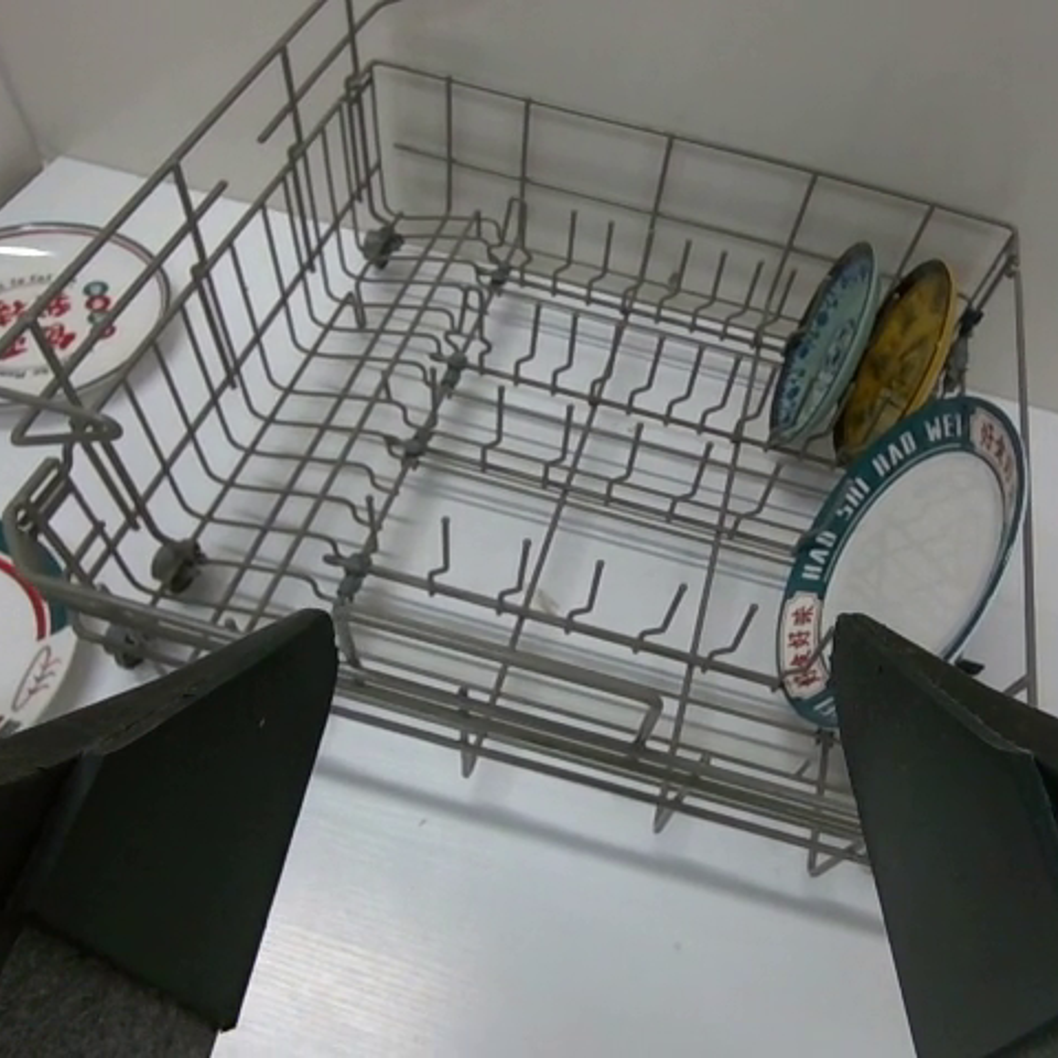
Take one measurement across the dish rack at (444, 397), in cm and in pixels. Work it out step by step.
True size ≈ 45.8 cm
Edges: (381, 726), (603, 117)
Apparent size = √((603 − 381)² + (726 − 117)²) = 648 px
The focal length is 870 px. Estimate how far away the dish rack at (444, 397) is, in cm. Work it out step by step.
Distance from the camera = focal length × true size ÷ apparent size = 870 × 45.8 ÷ 648 = 61.5 cm
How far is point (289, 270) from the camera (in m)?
0.730
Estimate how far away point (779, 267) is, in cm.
69.3
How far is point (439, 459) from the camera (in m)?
0.621
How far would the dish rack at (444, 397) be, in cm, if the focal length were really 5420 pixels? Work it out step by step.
Distance from the camera = focal length × true size ÷ apparent size = 5420 × 45.8 ÷ 648 = 383.1 cm
